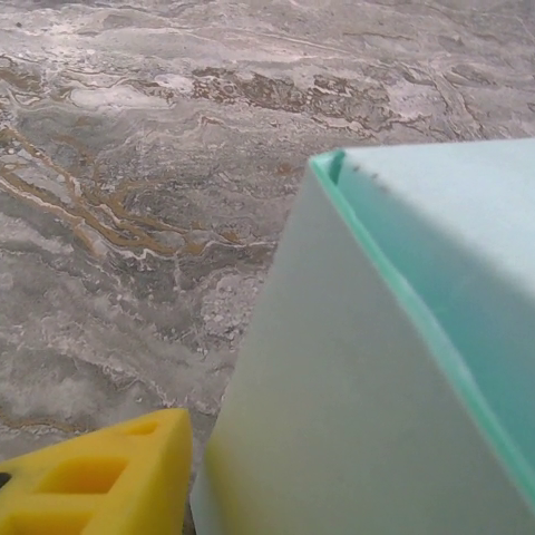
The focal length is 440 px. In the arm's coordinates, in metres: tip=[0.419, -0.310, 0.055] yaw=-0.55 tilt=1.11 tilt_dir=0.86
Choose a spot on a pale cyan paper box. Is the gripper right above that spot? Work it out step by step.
Pale cyan paper box: at (412, 437)
Spot straight below the gripper: (266, 432)
Error right in the picture ≈ 0.003 m
Error up in the picture ≈ -0.012 m
Picture right, in the arm's axes = (cos(yaw), sin(yaw)) = (cos(-0.55), sin(-0.55)) = (0.853, -0.523)
Picture up, in the arm's axes = (-sin(yaw), cos(yaw)) = (0.523, 0.853)
Move = error right * picture right + error up * picture up = 0.003 * (0.853, -0.523) + (-0.012) * (0.523, 0.853) = (-0.004, -0.012) m
Target = tip + move = (0.419, -0.310) + (-0.004, -0.012) = (0.415, -0.322) m
Length of the move = sqrt((-0.004)^2 + (-0.012)^2) = 0.013 m
Lined up (within 0.02 m)? 0.013 < 0.02, so yes
